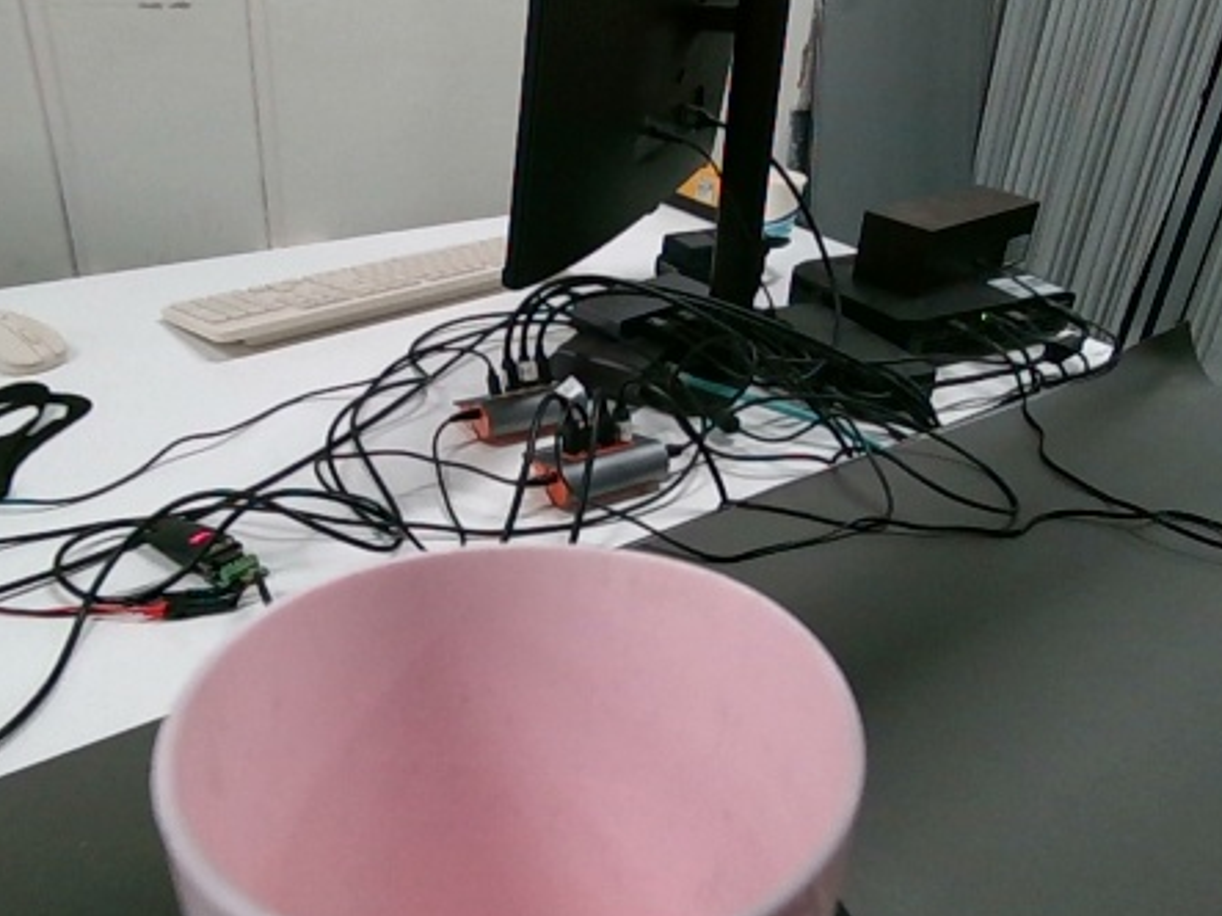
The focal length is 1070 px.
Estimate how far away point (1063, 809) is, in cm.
55.3
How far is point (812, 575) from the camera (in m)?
0.719
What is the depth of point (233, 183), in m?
2.196
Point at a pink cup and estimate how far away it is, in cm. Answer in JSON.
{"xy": [506, 809], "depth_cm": 15.4}
